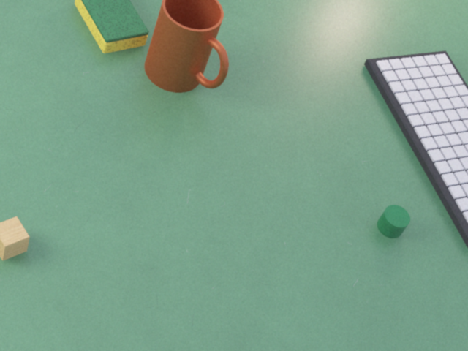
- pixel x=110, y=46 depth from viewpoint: 123 cm.
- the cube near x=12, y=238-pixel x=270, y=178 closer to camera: The cube near x=12, y=238.
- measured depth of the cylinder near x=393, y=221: 117 cm.
